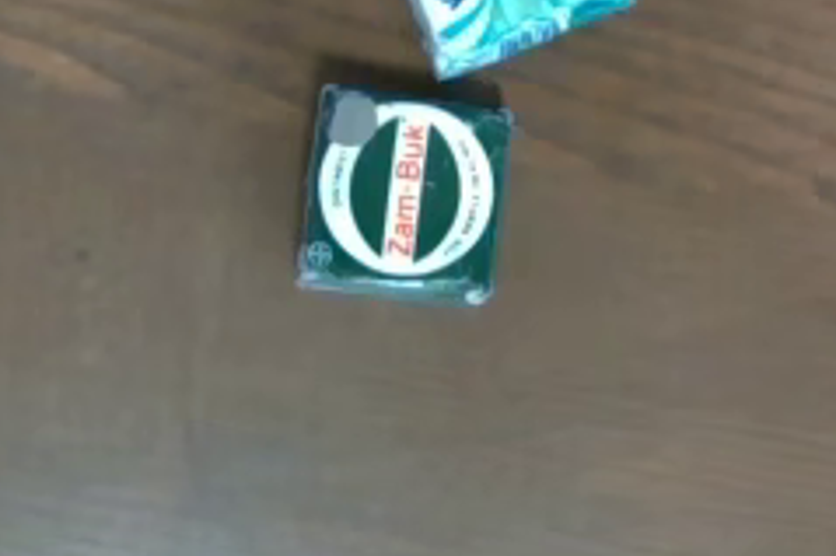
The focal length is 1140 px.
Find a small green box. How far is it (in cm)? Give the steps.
Location: (414, 152)
Edges: (391, 295), (417, 101)
Span in pixels = √((417 − 391)² + (295 − 101)²) = 196 px
Actual span ≈ 6.3 cm
Depth = focal length × actual span ÷ span in pixels = 1140 × 6.3 ÷ 196 = 36.6 cm
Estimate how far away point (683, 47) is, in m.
0.400
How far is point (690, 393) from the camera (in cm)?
39.1
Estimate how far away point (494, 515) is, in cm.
38.2
